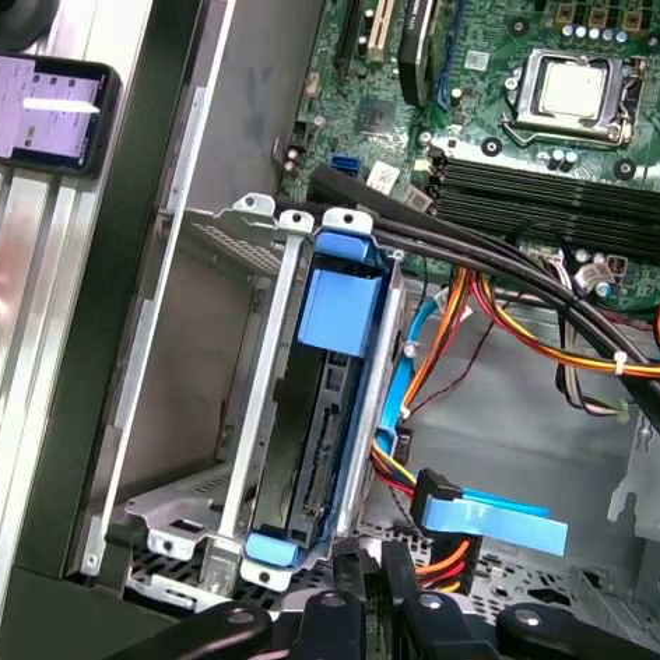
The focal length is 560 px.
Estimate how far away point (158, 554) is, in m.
0.190
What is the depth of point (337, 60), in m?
0.332
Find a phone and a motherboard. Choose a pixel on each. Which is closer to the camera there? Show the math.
Phone: pixel (37, 112), depth ~ 38.2 cm
Motherboard: pixel (553, 125), depth ~ 31.3 cm
Compare the depths: 31.3 < 38.2
Answer: motherboard
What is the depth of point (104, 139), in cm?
38.0
